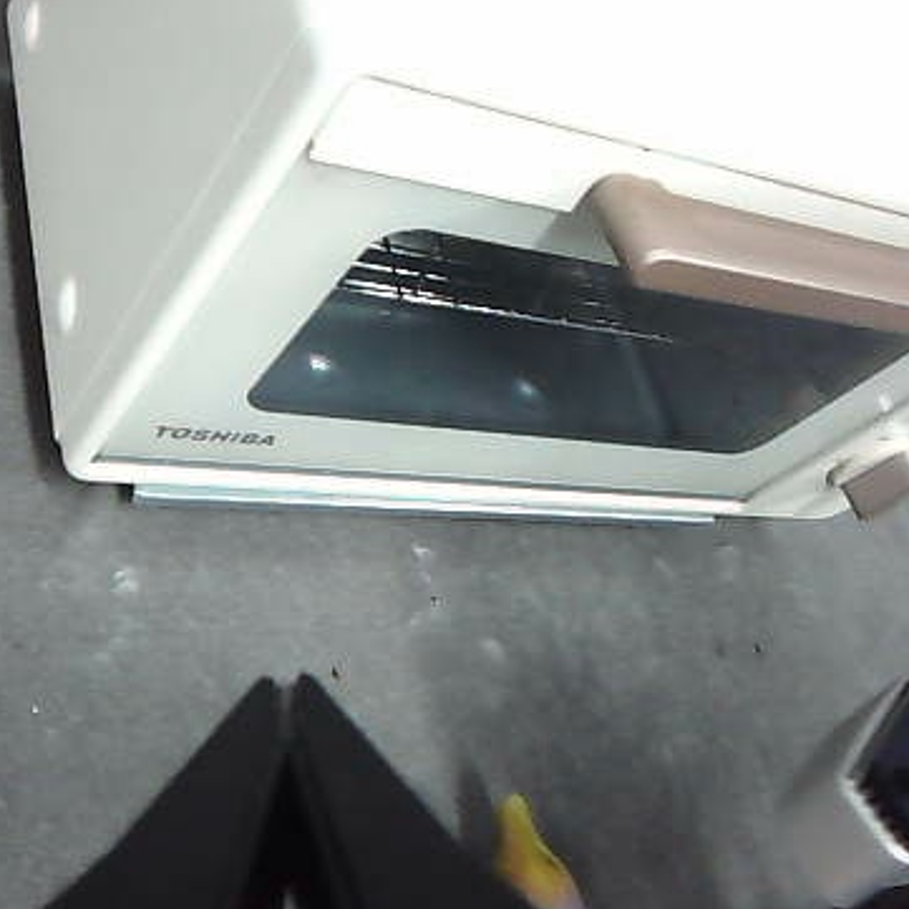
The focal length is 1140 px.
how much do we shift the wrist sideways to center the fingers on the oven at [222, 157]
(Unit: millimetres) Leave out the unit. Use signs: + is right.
-16
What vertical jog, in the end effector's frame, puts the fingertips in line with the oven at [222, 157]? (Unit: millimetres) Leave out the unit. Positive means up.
38
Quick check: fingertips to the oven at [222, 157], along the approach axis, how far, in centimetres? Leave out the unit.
16.5
